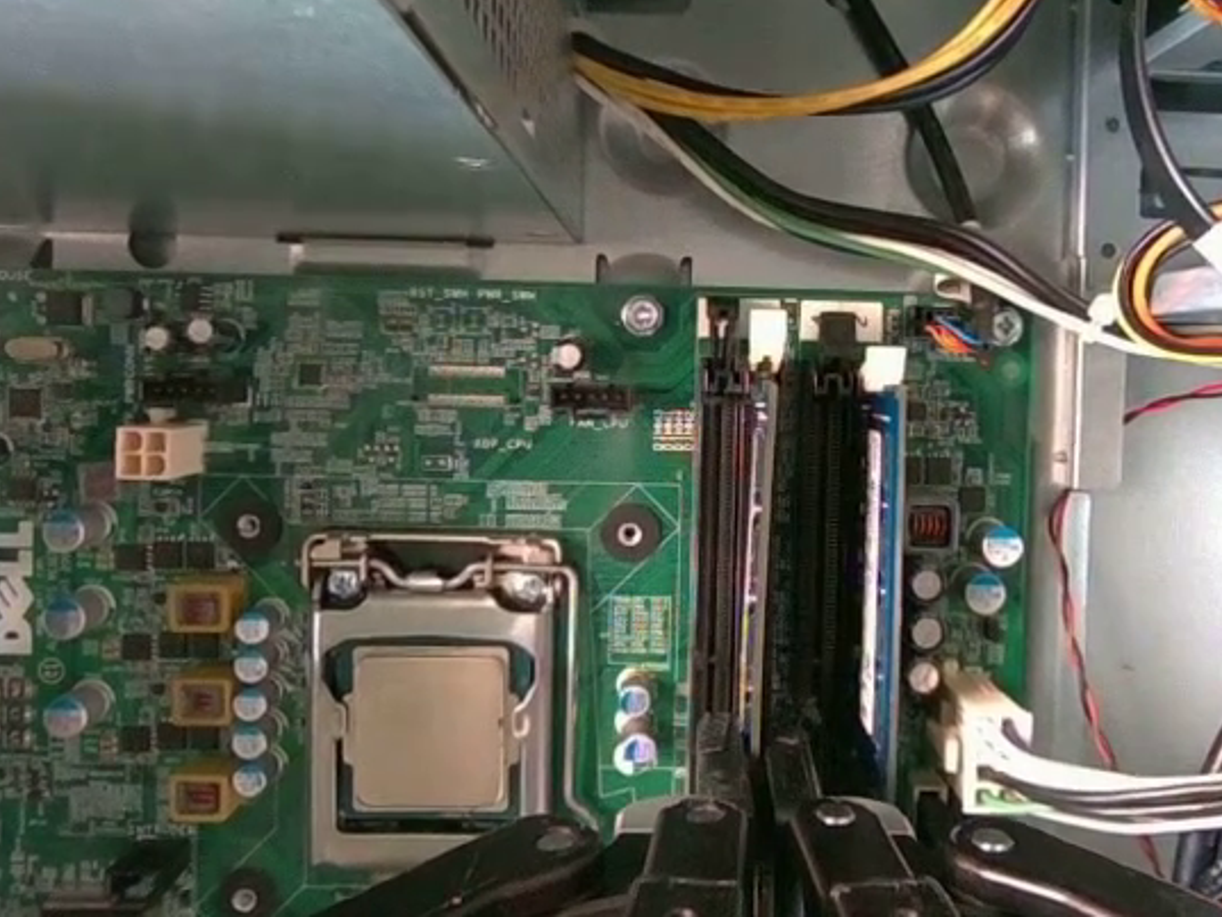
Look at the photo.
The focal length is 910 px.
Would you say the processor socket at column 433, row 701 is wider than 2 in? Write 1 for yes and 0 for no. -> 0
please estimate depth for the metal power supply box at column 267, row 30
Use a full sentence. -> Looking through the camera, the metal power supply box at column 267, row 30 is about 2.6 in away.
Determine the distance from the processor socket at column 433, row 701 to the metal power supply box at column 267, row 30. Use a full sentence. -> As the crow flies, the processor socket at column 433, row 701 to the metal power supply box at column 267, row 30 is 5.5 in.
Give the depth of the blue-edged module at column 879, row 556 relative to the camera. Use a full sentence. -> The image puts the blue-edged module at column 879, row 556 at a depth of 6.2 in.
